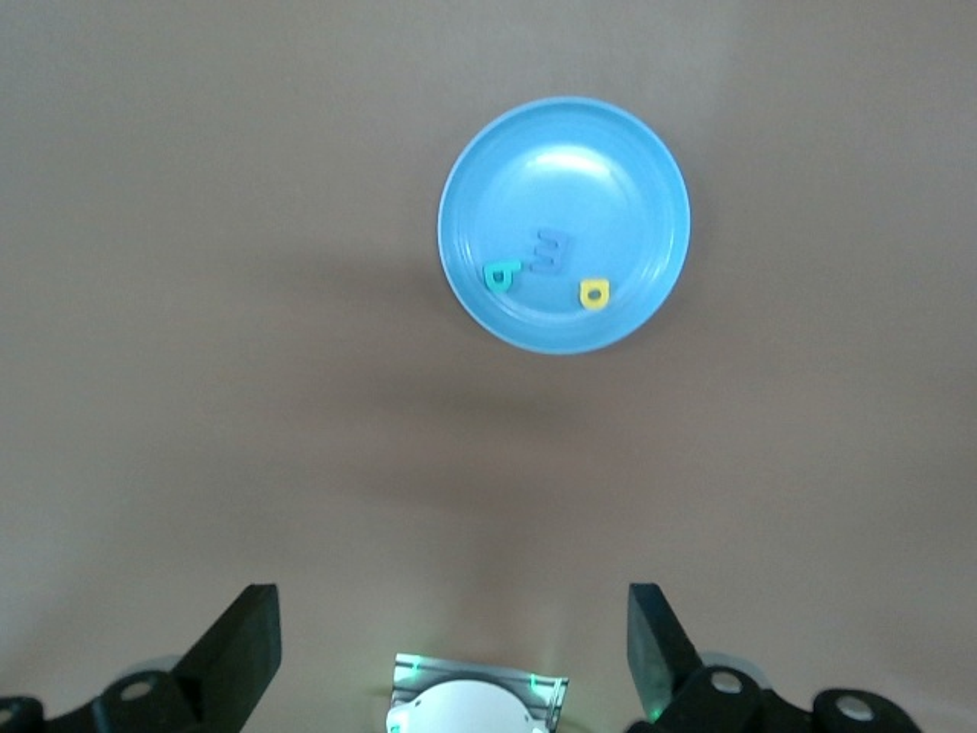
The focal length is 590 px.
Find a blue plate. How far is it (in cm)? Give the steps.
Location: (565, 168)
Edge pixels: (564, 98), (564, 353)
Size in pixels = 353 − 98 = 255 px
Physical size ≈ 19.6 cm
Distance from the camera = focal length × physical size ÷ size in pixels = 590 × 19.6 ÷ 255 = 45.3 cm
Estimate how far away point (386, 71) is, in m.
0.446
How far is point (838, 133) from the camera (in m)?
0.455
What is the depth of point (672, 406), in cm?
54.0
